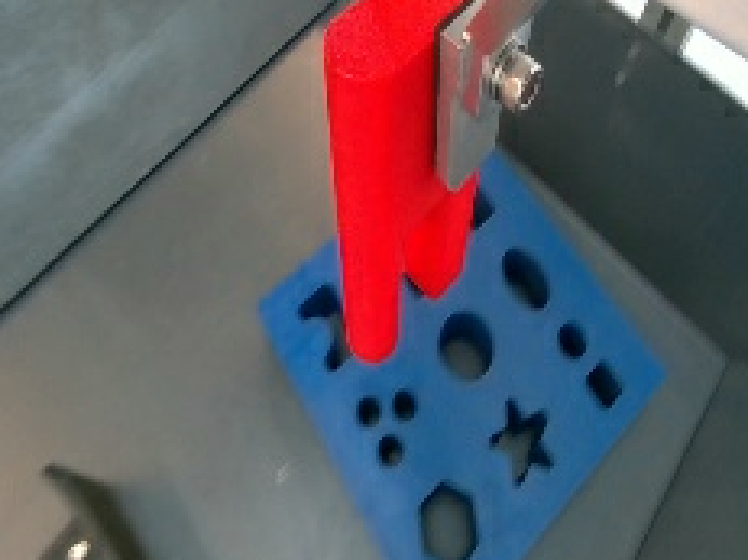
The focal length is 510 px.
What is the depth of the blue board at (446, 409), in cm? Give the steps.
Actual size ≈ 23.4 cm
Edge pixels: (338, 467), (622, 317)
Size in the image = sqrt((622 - 338)^2 + (467 - 317)^2) = 321 px
Distance from the camera = focal length * actual size / size in the image = 510 * 23.4 / 321 = 37.2 cm
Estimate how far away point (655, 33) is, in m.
0.378
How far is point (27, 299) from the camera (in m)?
0.457
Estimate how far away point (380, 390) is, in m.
0.378
